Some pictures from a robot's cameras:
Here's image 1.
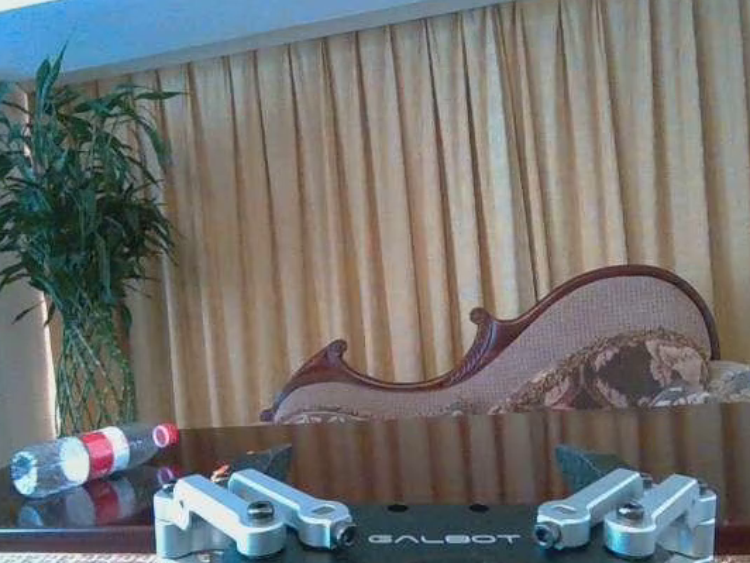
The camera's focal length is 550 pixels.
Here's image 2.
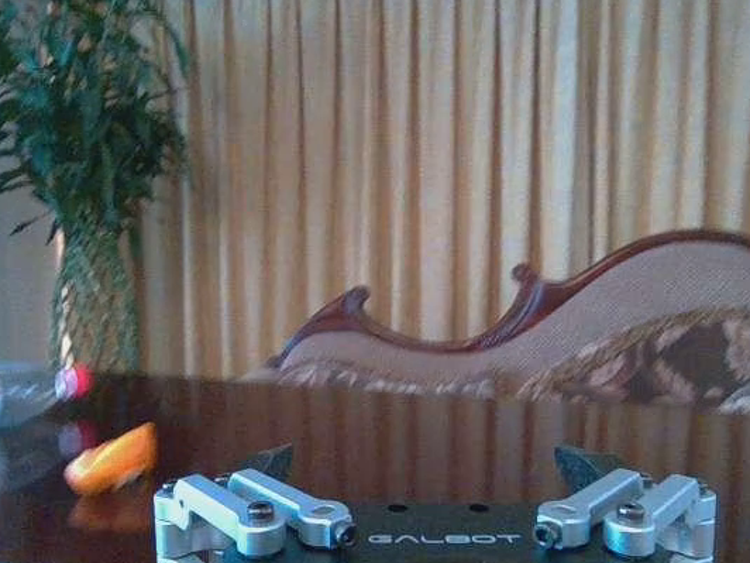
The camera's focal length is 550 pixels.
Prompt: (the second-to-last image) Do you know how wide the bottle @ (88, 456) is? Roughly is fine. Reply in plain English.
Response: Looks like 0.06 metres.

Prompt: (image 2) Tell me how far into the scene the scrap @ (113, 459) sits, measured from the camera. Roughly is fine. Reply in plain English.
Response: Approximately 0.37 metres.

